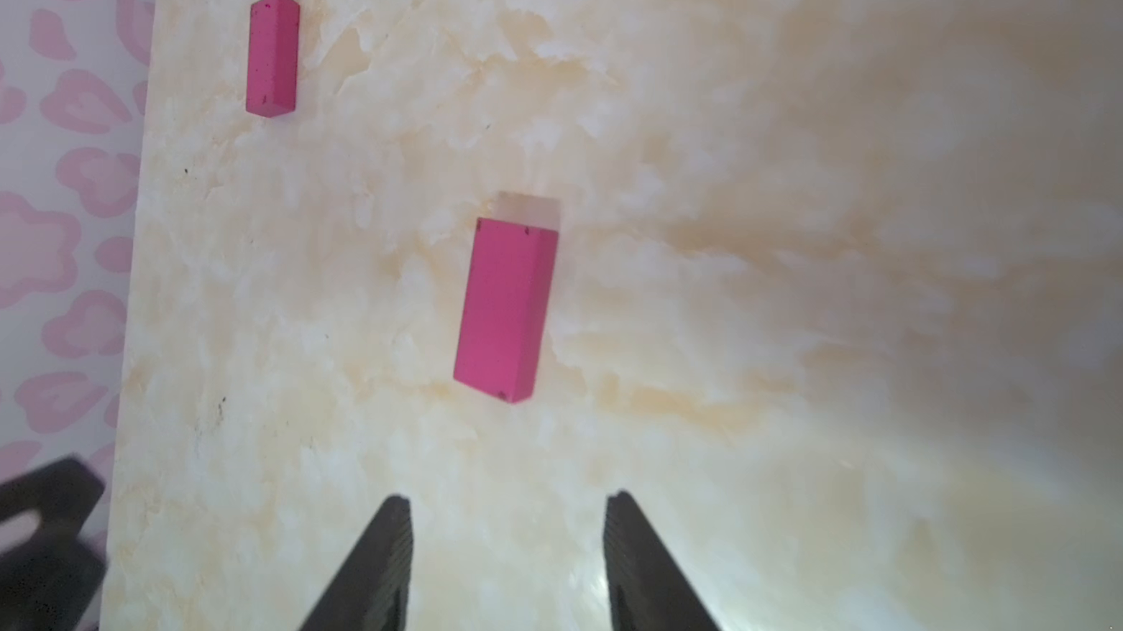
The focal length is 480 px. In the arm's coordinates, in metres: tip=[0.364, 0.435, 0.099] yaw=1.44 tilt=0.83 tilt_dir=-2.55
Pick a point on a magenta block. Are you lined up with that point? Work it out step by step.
Magenta block: at (512, 251)
Spot straight below the gripper: (644, 438)
Gap right in the image ≈ -0.041 m
Gap up in the image ≈ 0.059 m
Image right, in the arm's axes = (cos(yaw), sin(yaw)) = (cos(1.44), sin(1.44)) = (0.130, 0.991)
Image up, in the arm's axes = (-sin(yaw), cos(yaw)) = (-0.991, 0.130)
Move = gap right × image right + gap up × image up = -0.041 × (0.130, 0.991) + 0.059 × (-0.991, 0.130) = (-0.064, -0.033) m
New position = tip + move = (0.364, 0.435) + (-0.064, -0.033) = (0.300, 0.402) m
Distance to move = √((-0.064)² + (-0.033)²) = 0.072 m
Lined up (within 0.02 m)? 0.072 ≥ 0.02, so no
